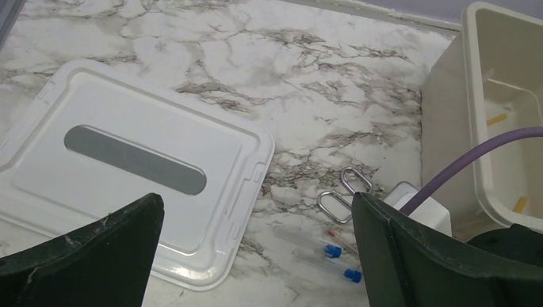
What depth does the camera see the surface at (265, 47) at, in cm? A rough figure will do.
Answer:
52
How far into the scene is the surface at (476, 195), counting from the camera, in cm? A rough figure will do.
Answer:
32
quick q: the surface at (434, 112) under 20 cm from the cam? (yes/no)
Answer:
No
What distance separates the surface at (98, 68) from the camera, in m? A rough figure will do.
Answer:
0.44
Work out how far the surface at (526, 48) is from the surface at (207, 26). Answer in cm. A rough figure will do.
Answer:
45
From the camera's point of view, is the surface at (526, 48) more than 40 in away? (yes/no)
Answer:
No
